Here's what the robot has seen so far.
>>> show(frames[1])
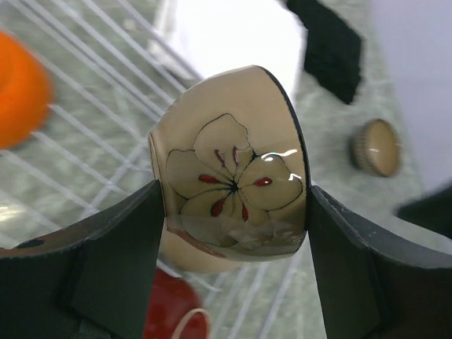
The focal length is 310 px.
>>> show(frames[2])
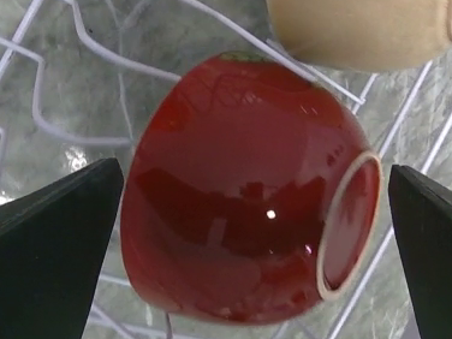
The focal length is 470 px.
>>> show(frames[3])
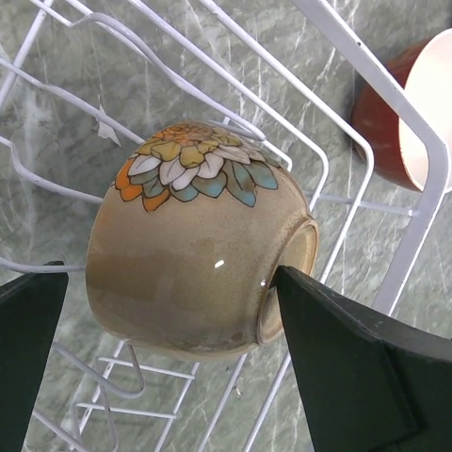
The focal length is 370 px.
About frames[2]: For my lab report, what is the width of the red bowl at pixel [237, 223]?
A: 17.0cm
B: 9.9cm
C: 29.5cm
B: 9.9cm

